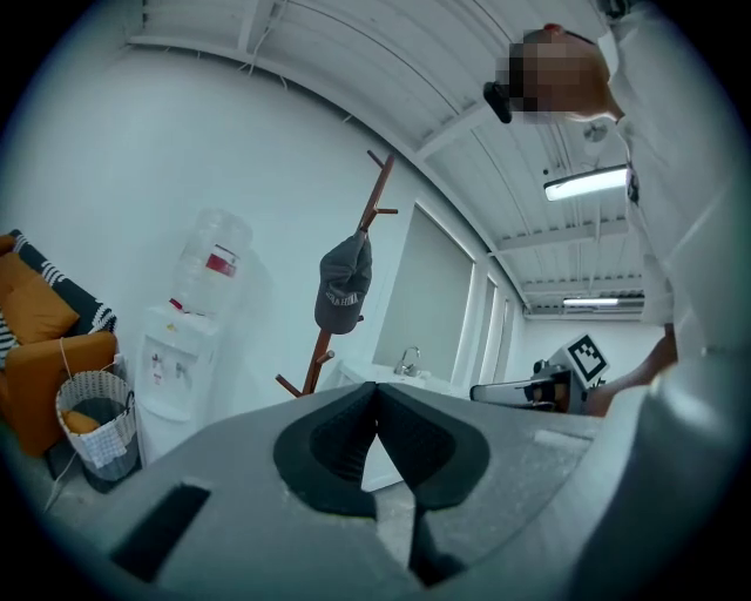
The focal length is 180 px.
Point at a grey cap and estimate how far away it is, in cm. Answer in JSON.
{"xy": [345, 268], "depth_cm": 40.4}
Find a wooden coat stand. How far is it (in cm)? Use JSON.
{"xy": [322, 356], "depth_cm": 41.6}
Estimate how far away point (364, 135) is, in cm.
135.7
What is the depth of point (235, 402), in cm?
77.4
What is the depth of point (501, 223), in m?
2.145
